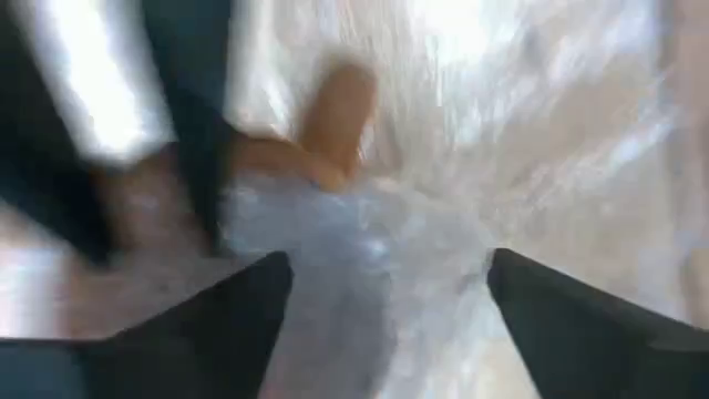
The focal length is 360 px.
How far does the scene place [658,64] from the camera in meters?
0.166

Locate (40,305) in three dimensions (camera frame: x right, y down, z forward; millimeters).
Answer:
(-185, 61, 208)

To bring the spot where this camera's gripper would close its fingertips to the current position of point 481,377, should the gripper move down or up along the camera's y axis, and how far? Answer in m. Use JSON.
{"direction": "down", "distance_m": 0.070}

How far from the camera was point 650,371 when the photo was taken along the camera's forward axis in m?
0.055

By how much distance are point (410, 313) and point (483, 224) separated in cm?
5.7

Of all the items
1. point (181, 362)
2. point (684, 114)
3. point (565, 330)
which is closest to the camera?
point (181, 362)

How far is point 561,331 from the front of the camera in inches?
2.97

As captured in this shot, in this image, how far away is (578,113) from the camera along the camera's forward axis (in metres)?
0.171

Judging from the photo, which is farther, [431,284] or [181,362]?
[431,284]

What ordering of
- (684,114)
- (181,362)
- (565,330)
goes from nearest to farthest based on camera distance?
(181,362)
(565,330)
(684,114)

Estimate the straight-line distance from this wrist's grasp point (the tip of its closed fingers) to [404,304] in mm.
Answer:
79

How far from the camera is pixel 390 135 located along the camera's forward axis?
18.2 cm

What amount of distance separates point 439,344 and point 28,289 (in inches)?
9.38

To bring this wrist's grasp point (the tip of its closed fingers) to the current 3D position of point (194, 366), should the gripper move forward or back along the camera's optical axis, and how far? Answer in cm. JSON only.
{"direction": "back", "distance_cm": 5.3}

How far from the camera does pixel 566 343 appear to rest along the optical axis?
74mm

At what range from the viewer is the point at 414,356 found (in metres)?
0.182

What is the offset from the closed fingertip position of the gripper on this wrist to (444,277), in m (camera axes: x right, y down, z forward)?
(0.034, 0.020, 0.070)

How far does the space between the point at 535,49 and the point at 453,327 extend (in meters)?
0.143

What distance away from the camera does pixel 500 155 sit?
176mm

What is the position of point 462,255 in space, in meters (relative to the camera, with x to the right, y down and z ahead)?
(0.054, 0.027, 0.179)

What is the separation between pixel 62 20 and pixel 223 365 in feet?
0.782

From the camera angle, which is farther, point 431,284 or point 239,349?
point 431,284

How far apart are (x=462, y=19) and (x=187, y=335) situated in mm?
182

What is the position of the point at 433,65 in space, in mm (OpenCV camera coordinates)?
(39, -68, 179)

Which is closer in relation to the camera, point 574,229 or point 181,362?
point 181,362

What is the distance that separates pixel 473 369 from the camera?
0.179m

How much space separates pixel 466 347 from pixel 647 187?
0.377ft
